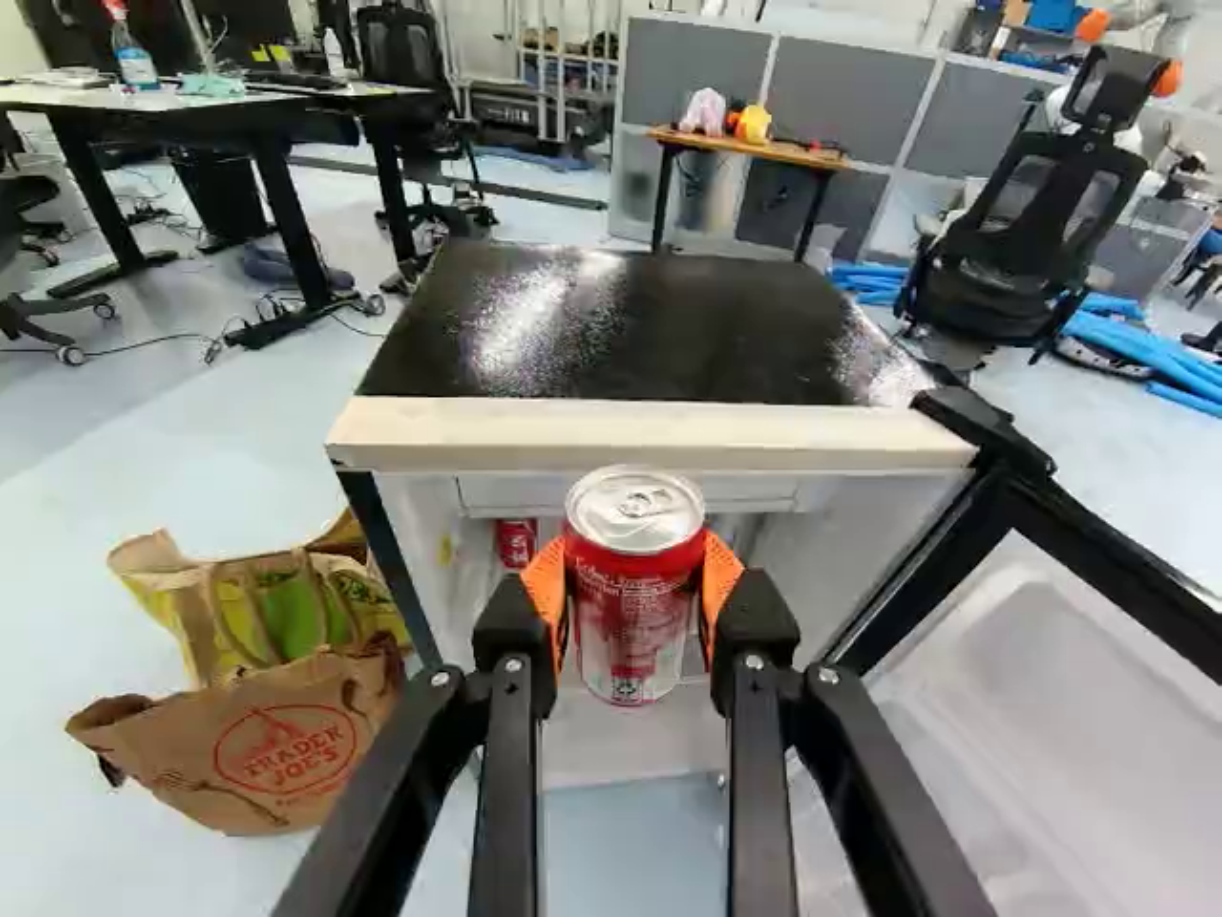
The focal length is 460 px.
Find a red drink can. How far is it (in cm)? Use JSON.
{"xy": [634, 520], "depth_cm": 16.2}
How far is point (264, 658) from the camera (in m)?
0.855
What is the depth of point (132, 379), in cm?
156.1
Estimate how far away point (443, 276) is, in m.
0.465
